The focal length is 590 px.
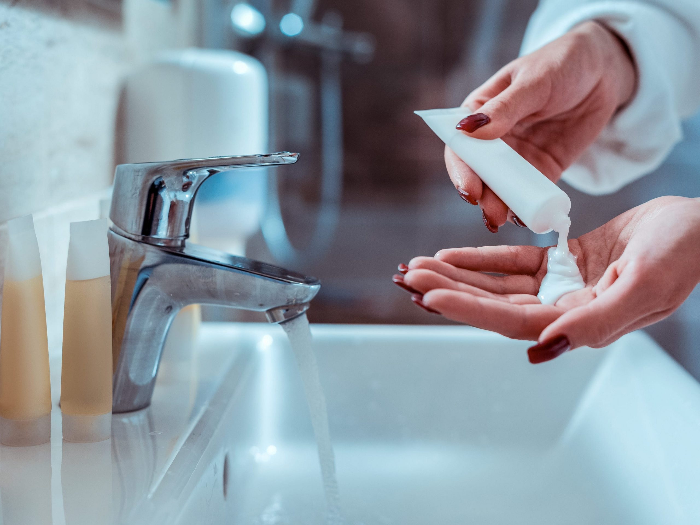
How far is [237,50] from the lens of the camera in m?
1.14

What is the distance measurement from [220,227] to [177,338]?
20cm

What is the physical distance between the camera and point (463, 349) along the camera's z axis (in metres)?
0.56

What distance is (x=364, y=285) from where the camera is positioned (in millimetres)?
1396

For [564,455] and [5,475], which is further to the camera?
[564,455]

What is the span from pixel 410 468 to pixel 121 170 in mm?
334

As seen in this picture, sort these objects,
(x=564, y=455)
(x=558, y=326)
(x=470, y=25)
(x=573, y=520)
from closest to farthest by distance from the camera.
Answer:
(x=558, y=326)
(x=573, y=520)
(x=564, y=455)
(x=470, y=25)

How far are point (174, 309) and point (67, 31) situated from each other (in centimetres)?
23

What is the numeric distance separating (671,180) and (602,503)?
99 centimetres

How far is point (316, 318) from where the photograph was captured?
1321mm

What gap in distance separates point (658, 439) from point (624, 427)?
43 mm

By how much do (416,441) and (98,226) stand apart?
0.34 meters

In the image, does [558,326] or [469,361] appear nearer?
[558,326]

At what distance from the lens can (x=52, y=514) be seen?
27 centimetres

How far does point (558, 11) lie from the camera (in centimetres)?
60

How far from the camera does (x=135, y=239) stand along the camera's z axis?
1.17 feet

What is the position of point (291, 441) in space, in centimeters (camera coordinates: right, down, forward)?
(-5, 16, 53)

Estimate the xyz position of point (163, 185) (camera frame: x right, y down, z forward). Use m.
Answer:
(-0.11, -0.05, 0.35)

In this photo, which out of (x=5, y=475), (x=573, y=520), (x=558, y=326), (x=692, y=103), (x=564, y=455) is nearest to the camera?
(x=558, y=326)

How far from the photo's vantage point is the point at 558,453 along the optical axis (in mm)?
520

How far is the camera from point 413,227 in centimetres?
139

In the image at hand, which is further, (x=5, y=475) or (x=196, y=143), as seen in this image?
(x=196, y=143)

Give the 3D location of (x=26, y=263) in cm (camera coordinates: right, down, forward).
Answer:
(-17, 0, 31)
